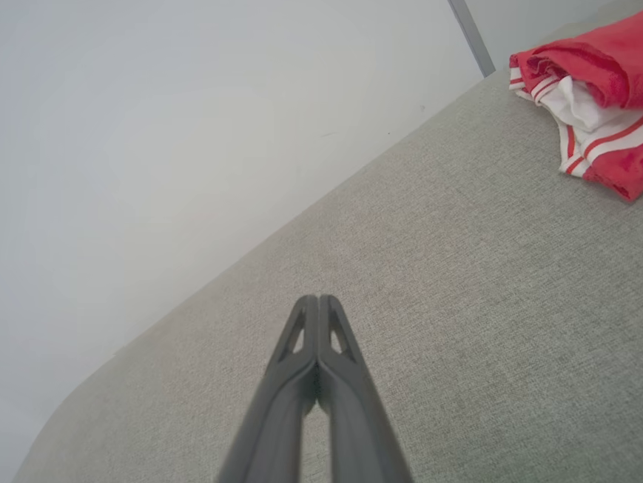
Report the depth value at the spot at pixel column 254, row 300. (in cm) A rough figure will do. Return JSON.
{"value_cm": 36}

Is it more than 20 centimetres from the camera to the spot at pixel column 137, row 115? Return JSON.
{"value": true}

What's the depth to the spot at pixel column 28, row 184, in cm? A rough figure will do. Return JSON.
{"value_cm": 58}

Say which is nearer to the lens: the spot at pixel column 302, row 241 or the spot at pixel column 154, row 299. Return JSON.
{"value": "spot at pixel column 302, row 241"}

